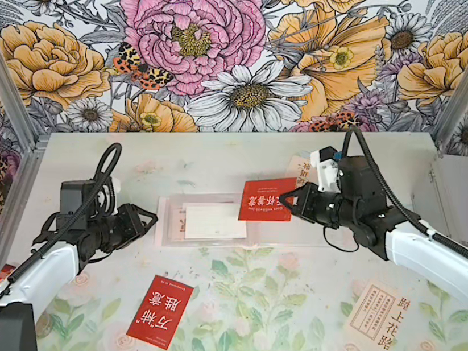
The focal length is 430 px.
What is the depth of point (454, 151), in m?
1.229
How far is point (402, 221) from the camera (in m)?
0.646
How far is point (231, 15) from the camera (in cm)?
100.0
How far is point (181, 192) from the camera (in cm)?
111.7
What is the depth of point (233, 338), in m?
0.878
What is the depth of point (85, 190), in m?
0.730
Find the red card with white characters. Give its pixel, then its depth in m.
(157, 319), 0.900 m
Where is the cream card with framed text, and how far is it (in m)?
(379, 312), 0.908 m
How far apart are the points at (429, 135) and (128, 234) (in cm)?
94.2
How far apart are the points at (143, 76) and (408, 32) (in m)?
0.661
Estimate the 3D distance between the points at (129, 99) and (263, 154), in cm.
40.1
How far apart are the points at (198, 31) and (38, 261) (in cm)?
66.9
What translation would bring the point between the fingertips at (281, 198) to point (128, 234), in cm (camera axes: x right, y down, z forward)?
-29.7, 6.2, -8.1
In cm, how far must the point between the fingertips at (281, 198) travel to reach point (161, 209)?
33.3
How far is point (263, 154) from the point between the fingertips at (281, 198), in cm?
34.3
